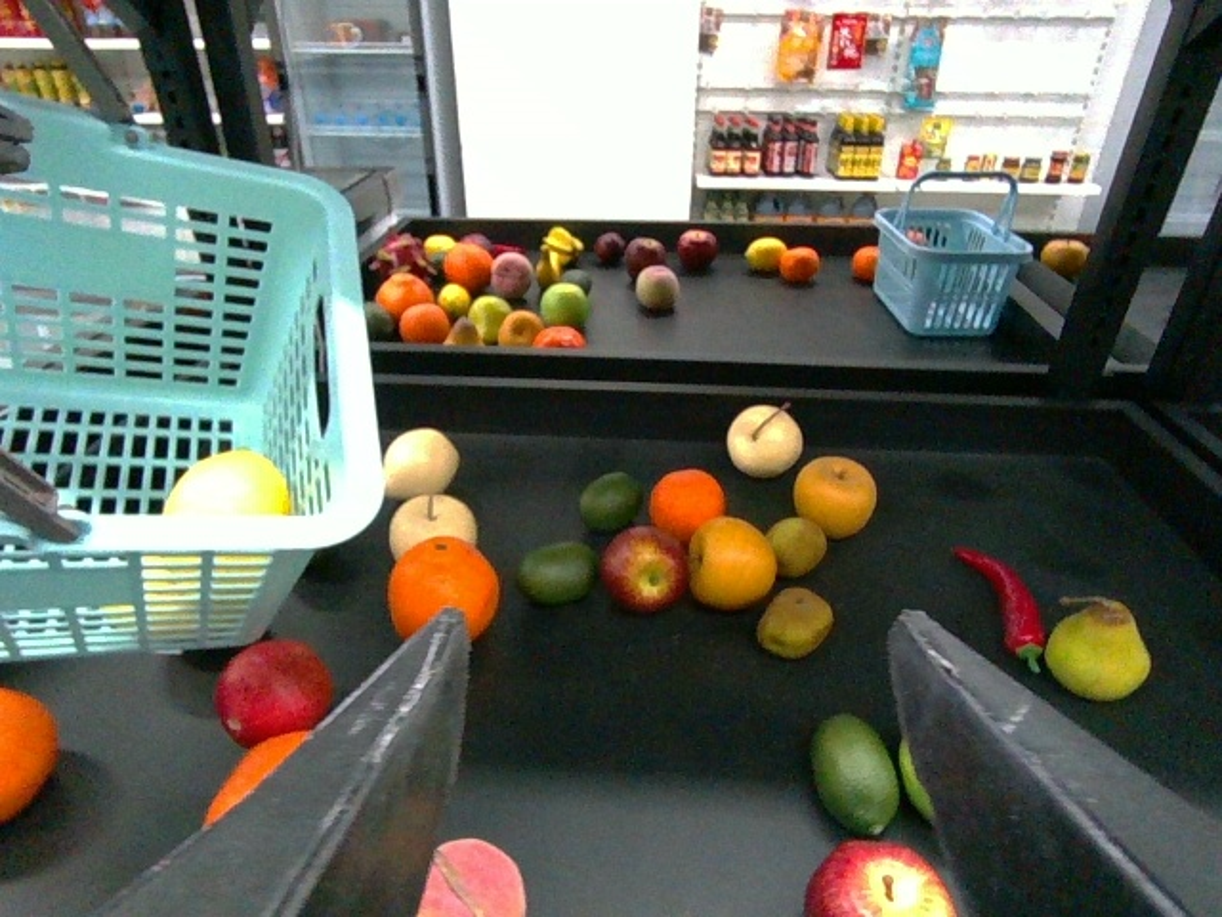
Starting your eye at the red apple in the image and moving it to the lemon, does your gaze move right or left? Answer: Left.
Should a gripper that must stay clear of the red apple avoid moving left from the lemon, as seen by the camera? Answer: No.
Moving straight from the camera at a steady speed, which of the red apple or the lemon would be reached sooner? Answer: The lemon.
